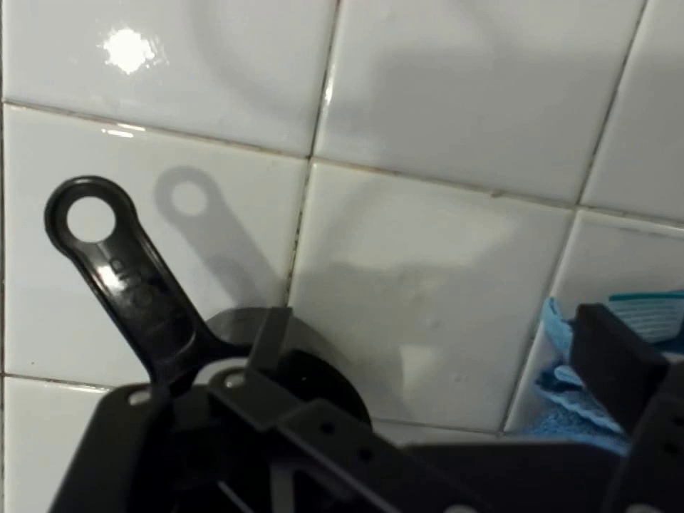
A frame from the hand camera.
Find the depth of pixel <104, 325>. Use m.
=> 0.213
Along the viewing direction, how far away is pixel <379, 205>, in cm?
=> 20.6
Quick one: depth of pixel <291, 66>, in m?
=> 0.188
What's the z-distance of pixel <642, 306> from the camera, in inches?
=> 8.6
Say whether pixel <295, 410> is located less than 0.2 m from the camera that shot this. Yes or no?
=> yes
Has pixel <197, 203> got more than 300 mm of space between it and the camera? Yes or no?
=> no
